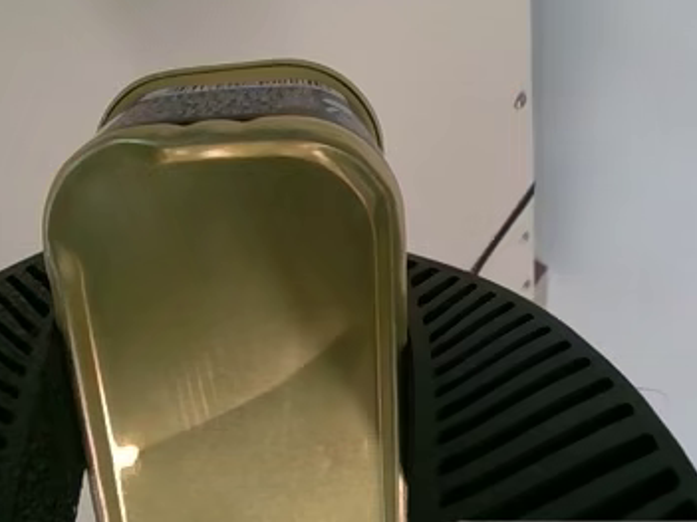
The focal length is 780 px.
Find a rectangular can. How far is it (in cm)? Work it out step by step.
Location: (227, 227)
Endpoints: (74, 376), (397, 355)
Apparent size = √((397 - 74)² + (376 - 355)²) = 324 px
Physical size ≈ 4.6 cm
Distance from the camera = focal length · physical size / apparent size = 780 · 4.6 / 324 = 11.1 cm
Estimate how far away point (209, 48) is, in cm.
32.7
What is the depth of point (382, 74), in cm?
45.1
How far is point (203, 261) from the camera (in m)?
0.105
